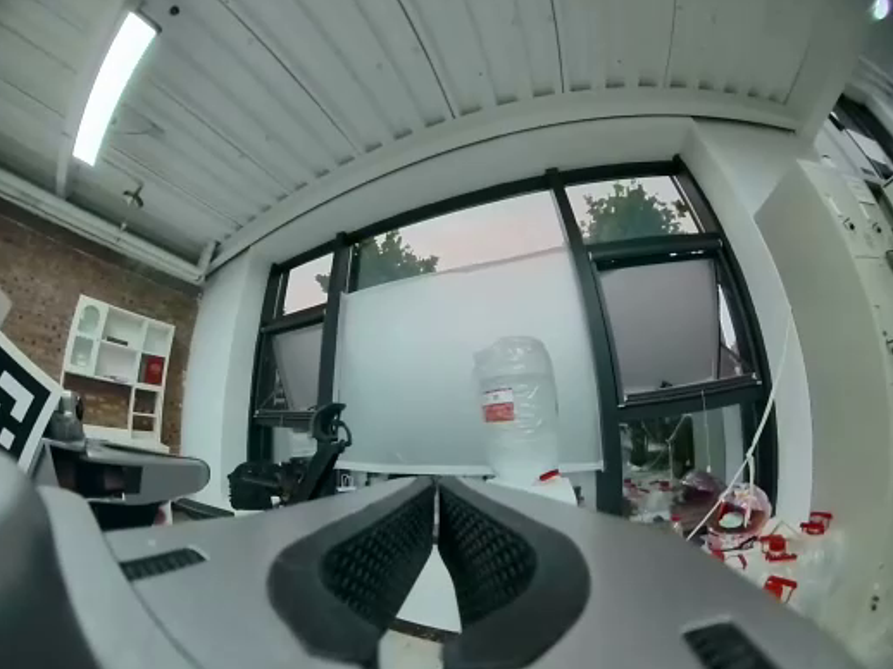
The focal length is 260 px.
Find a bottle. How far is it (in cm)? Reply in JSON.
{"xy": [516, 402], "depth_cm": 73.9}
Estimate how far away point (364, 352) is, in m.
1.727
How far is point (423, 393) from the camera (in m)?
1.501
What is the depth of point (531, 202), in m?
1.524
